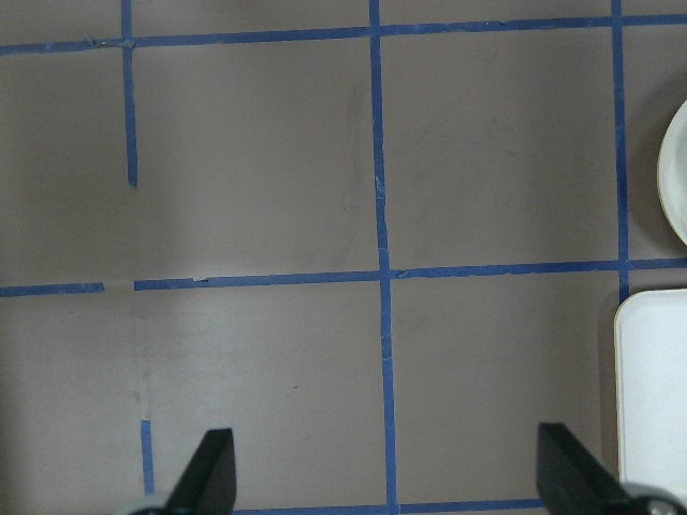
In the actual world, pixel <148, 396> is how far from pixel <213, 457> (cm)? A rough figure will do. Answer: 42 centimetres
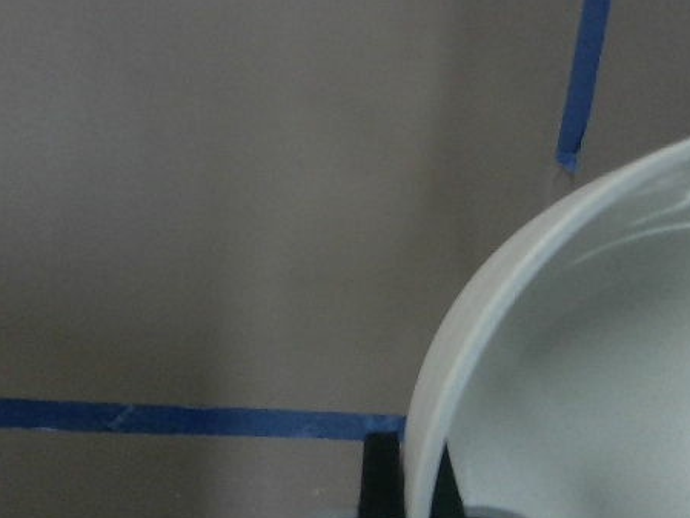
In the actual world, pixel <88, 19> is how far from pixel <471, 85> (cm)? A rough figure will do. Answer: 12 centimetres
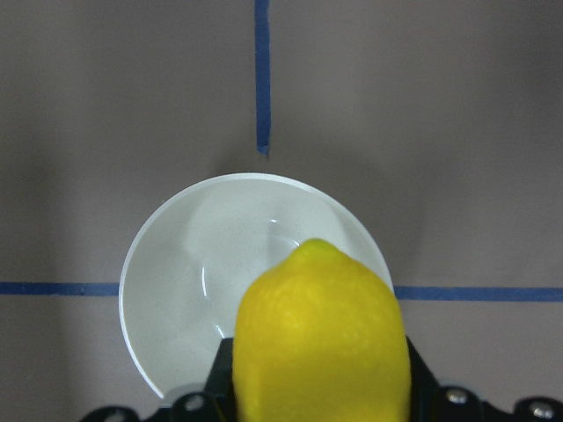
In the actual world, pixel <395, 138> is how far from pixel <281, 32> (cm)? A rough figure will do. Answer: 10 centimetres
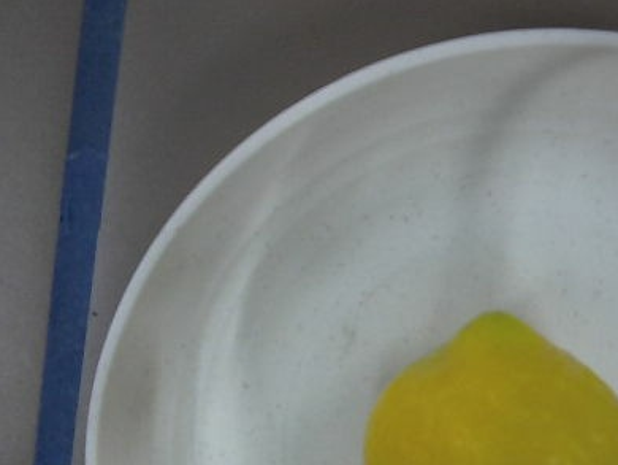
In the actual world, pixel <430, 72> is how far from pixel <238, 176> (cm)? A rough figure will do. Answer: 4 centimetres
